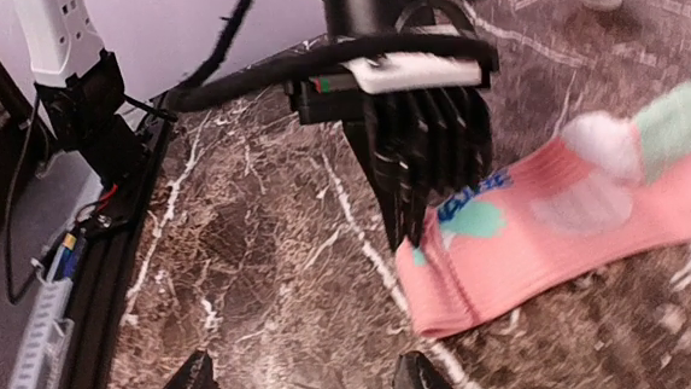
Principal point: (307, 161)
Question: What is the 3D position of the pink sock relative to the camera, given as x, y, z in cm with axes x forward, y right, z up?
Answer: [19.5, 17.8, -1.7]

